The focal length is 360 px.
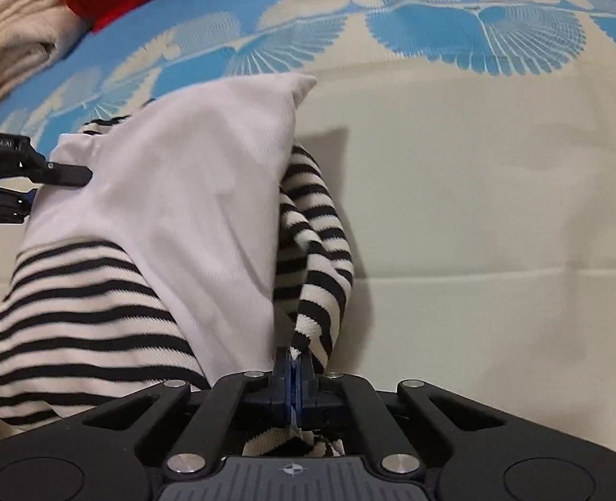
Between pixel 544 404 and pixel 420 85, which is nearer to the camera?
pixel 544 404

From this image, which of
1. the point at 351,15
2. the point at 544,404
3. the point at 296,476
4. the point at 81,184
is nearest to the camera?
the point at 296,476

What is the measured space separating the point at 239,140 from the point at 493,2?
0.396 metres

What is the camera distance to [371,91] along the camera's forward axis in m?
0.303

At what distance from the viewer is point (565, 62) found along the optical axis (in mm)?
261

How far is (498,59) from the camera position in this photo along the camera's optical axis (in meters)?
0.283

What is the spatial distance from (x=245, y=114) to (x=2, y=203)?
25.6 centimetres

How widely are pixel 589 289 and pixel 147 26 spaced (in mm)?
846

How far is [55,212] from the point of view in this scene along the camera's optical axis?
21.6 centimetres

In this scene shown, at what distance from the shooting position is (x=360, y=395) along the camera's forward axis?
0.277ft

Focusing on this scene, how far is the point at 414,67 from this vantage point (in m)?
0.305

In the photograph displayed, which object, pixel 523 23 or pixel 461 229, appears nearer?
pixel 461 229

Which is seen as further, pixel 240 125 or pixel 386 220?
pixel 386 220

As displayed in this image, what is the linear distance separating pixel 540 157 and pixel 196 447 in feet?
0.909

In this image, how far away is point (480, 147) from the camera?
24.3 cm

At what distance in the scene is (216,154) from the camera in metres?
0.194

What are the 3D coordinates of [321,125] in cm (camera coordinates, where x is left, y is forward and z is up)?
(-1.2, 29.9, 10.7)

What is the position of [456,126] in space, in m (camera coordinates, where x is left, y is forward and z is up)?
(-0.117, 0.258, 0.099)

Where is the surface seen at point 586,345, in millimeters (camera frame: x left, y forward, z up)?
(-163, 160, -52)

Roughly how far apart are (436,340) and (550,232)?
0.349 ft

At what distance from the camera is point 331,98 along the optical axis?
31.3 cm

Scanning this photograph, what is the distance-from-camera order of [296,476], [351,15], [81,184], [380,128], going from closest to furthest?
[296,476]
[81,184]
[380,128]
[351,15]

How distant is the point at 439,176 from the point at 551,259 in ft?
0.316
